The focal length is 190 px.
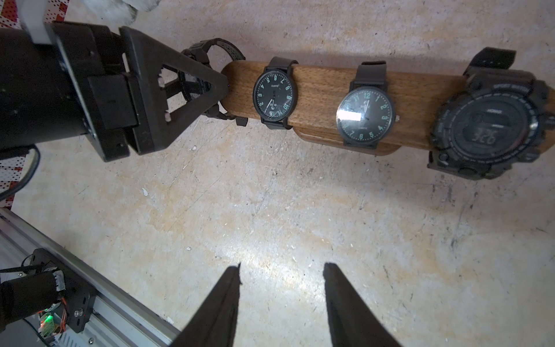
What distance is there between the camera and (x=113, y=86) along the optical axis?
0.106 metres

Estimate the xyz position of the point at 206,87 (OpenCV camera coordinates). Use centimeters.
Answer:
(-6.5, -6.9, 17.3)

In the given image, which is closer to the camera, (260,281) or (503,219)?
(503,219)

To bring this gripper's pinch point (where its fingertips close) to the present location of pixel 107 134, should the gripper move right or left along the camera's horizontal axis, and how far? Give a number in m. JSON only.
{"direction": "left", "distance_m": 0.099}

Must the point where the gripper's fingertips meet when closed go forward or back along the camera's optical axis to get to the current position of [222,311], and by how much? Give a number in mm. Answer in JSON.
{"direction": "back", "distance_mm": 26}

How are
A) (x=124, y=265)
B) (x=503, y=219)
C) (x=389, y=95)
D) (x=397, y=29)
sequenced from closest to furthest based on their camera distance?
1. (x=389, y=95)
2. (x=503, y=219)
3. (x=397, y=29)
4. (x=124, y=265)

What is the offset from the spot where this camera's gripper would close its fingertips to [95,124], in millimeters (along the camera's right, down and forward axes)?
(-101, -74, 11)

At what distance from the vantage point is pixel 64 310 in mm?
339

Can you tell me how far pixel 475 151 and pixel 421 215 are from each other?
0.335 ft

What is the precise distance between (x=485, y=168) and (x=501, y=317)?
0.503 feet

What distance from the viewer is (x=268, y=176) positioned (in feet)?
0.859

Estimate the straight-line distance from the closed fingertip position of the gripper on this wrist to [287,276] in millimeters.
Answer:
161

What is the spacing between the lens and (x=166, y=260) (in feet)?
0.988

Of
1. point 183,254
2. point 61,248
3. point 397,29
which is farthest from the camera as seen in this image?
point 61,248

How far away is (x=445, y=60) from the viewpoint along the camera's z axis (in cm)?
20.9

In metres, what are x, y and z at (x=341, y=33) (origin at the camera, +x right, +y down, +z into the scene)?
(0.080, -0.164, 0.249)

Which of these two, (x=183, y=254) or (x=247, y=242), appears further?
(x=183, y=254)

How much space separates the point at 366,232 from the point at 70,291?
50.2 centimetres

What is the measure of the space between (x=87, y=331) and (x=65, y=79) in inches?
17.06

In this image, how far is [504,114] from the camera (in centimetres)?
11.2

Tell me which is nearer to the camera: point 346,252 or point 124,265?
point 346,252

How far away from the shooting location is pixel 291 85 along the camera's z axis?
0.537 feet

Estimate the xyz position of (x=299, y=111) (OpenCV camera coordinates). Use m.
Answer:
(0.018, -0.048, 0.170)

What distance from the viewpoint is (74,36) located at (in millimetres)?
93

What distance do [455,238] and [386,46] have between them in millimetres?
209

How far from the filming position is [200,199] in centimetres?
29.3

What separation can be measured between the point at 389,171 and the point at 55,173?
64.3 cm
